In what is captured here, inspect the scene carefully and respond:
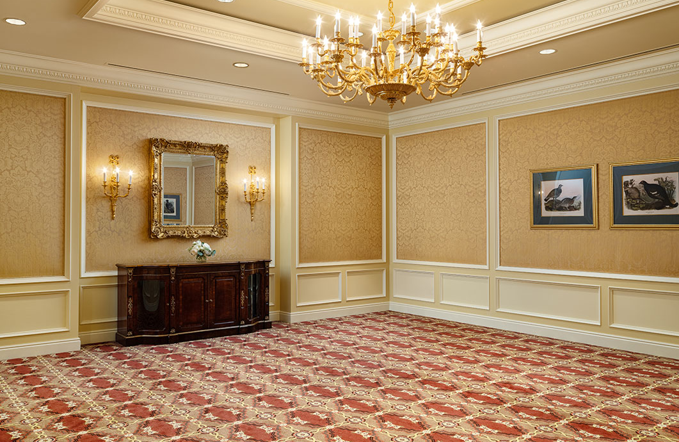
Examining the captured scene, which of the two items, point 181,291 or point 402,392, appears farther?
point 181,291

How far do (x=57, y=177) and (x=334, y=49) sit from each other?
3859mm

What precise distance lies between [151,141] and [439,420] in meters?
5.13

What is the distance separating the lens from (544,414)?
14.3 ft

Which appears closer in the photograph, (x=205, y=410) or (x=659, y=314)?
(x=205, y=410)

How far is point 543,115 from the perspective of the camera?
294 inches

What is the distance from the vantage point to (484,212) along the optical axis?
8168 millimetres

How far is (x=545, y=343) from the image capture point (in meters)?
6.92

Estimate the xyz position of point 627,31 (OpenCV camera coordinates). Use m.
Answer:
(2.83, -1.87, 5.53)

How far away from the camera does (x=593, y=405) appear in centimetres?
455

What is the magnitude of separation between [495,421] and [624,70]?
461cm

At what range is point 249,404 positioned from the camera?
4546 mm

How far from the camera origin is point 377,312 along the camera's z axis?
30.7ft

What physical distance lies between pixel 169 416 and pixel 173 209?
3.77 meters

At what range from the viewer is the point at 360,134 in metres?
9.26

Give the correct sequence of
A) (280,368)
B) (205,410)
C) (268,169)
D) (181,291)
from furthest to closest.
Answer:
(268,169), (181,291), (280,368), (205,410)

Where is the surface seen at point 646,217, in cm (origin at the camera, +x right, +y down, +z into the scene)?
(353, -4, 646)

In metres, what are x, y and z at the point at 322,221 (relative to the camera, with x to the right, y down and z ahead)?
(-0.26, 0.01, 8.76)

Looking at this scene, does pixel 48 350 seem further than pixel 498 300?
No

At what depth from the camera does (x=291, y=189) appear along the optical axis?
8380mm

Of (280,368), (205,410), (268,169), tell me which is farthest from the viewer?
(268,169)

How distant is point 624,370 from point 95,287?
608cm

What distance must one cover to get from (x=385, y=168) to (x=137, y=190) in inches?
164
